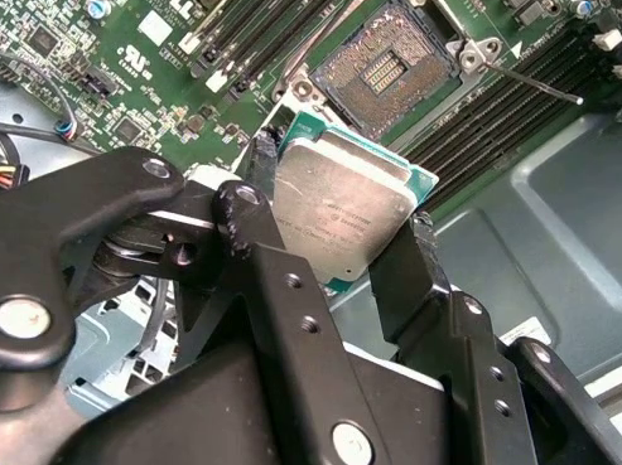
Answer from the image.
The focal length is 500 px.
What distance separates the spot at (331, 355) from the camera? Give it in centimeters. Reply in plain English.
The range from the camera to the spot at (331, 355) is 7.6 cm.
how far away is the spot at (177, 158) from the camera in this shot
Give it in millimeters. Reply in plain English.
The distance between the lens and the spot at (177, 158) is 279 mm.
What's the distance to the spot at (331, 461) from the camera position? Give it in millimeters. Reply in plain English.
Looking through the camera, the spot at (331, 461) is about 60 mm away.
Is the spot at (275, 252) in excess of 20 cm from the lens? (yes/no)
No.
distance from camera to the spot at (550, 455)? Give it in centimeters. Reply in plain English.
Along the camera's viewing axis, the spot at (550, 455) is 10.0 cm out.
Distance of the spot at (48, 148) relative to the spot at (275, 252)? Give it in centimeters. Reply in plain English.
Taking depth into account, the spot at (275, 252) and the spot at (48, 148) are 25.0 cm apart.
